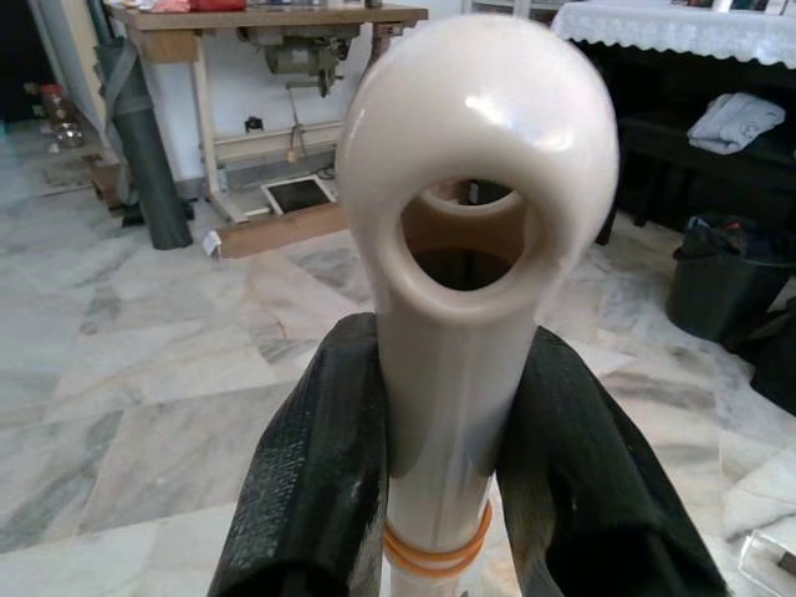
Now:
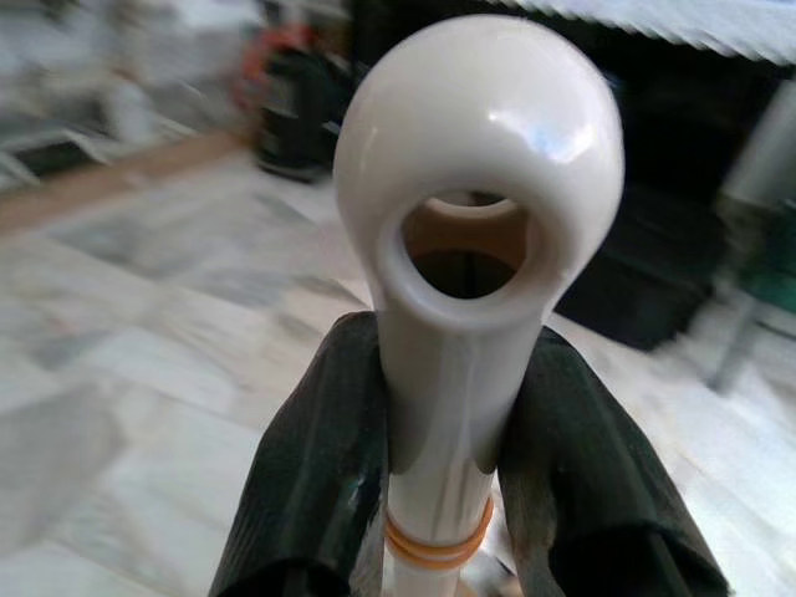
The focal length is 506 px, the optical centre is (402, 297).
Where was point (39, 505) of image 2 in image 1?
[249, 472]
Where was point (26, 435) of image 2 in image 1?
[248, 413]
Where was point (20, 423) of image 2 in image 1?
[246, 402]
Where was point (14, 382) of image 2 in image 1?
[246, 369]
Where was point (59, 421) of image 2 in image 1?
[272, 407]
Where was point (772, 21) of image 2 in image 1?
out of view
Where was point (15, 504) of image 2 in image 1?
[234, 466]
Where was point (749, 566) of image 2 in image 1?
out of view
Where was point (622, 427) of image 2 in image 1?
on the gripper
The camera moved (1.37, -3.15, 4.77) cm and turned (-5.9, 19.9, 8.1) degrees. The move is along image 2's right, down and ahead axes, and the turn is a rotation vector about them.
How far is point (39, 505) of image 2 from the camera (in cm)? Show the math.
Match in image 1: (249, 472)
Lens distortion: small
Corrected for the turn = (249, 472) rotated by (5.9, -19.9, -8.1) degrees = (65, 476)
Parallax in y = 476 - 505 = -29 px
Pixels from centre = 476 - 297 = 179 px
Depth = (focal length * move down - pixels from centre * move ahead) / parallax = (506 * (-3.15) - 179 * 4.77) / (-29) = (-1593.9 - 853.83) / (-29) = -2447.73 / (-29) = 84.4 cm
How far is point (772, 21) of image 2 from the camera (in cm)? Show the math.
Match in image 1: out of view, so can't triangulate
Depth ≈ 114.3 cm
